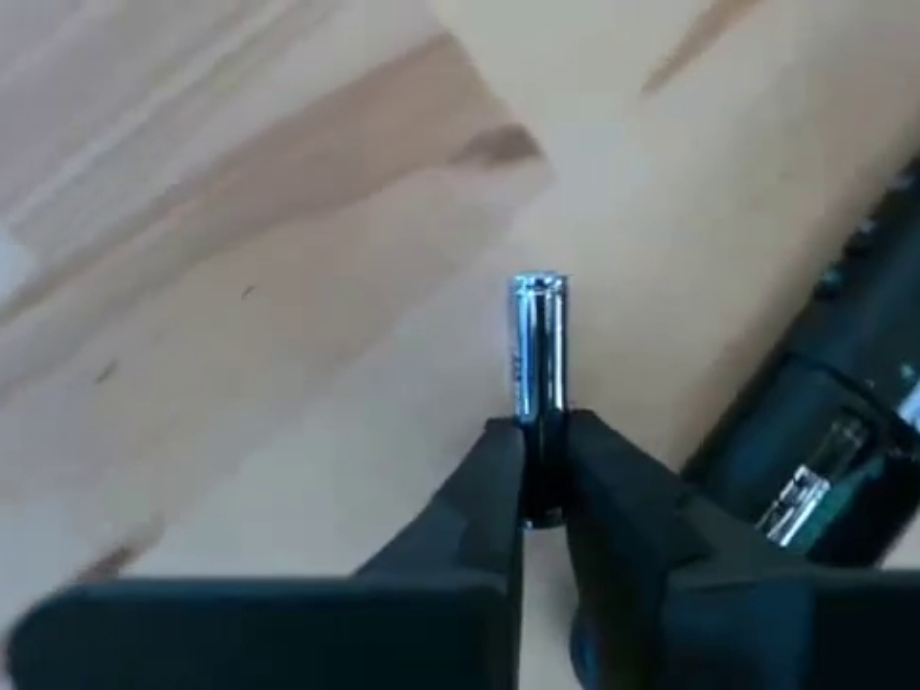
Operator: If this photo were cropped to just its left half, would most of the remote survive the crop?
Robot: no
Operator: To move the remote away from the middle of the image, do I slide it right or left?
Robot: right
